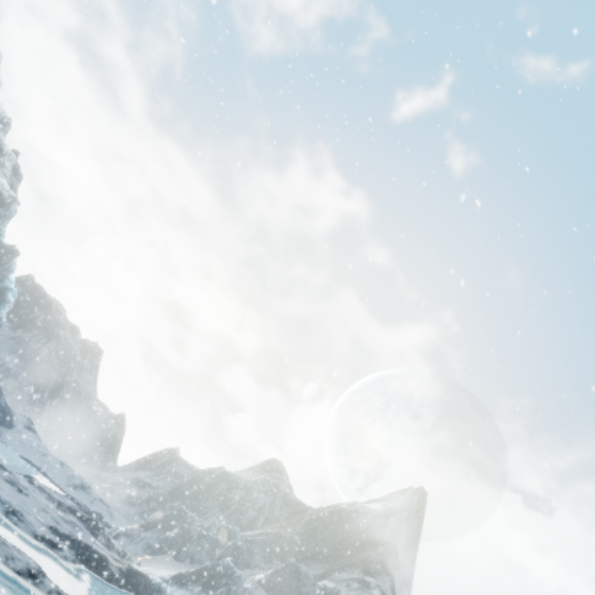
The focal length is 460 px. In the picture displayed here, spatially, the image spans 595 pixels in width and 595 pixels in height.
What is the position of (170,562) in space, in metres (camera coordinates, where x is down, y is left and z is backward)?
(28.61, 13.77, -46.33)

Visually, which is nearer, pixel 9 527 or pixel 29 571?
pixel 29 571

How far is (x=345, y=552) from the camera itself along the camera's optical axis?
59.5 meters

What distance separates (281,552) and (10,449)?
128 feet

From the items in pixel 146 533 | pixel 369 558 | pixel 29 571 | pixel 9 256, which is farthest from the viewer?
pixel 369 558

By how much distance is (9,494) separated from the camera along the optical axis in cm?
2815

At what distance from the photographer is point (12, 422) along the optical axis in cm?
6744

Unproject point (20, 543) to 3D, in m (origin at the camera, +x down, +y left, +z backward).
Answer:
(12.35, 13.86, -21.41)

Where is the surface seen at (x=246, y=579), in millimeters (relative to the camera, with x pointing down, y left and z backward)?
(28154, 5096, -42820)

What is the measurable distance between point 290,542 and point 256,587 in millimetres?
18657

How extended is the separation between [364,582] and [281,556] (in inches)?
482

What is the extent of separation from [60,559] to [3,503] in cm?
449

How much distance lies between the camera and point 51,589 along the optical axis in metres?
17.0

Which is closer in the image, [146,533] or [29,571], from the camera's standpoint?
[29,571]

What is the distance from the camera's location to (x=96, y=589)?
2462 centimetres

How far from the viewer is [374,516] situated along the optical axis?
67.7 metres

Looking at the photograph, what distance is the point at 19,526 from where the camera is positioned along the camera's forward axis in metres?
23.1

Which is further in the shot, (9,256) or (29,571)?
(9,256)

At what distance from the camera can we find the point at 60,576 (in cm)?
2159

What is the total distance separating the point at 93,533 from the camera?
3703 centimetres

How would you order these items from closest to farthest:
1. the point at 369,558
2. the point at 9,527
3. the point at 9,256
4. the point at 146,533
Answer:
the point at 9,527 → the point at 9,256 → the point at 146,533 → the point at 369,558

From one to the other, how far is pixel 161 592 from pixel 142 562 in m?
10.9

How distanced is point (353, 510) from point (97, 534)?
4165 cm
